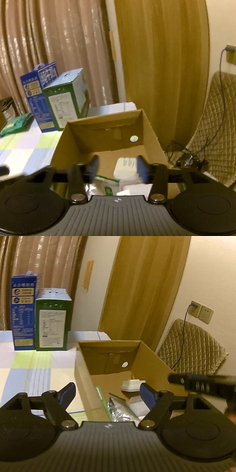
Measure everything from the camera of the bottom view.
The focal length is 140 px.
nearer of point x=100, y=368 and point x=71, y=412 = Point x=71, y=412
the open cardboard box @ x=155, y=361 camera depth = 14.8 in
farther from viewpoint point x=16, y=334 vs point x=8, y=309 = Point x=8, y=309
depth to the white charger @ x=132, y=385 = 14.8 in
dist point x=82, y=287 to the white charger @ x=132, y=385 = 36.8 in
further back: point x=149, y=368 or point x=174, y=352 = Point x=174, y=352
